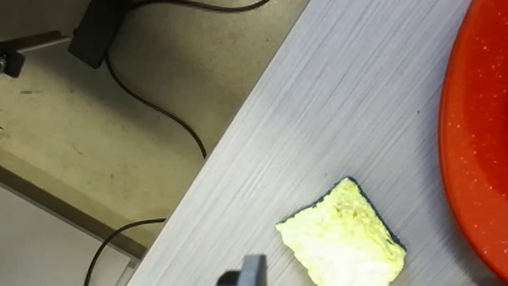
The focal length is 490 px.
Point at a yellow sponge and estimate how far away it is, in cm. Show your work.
Position in the image: (339, 239)
Endpoints: (307, 272), (381, 220)
Size in the image = sqrt((381 - 307)**2 + (272 - 220)**2) = 90 px
Actual size ~ 5.2 cm
Depth = focal length * actual size / size in the image = 490 * 5.2 / 90 = 28.3 cm
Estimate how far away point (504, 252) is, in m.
0.276
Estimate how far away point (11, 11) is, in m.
1.109
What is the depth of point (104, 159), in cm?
125.7
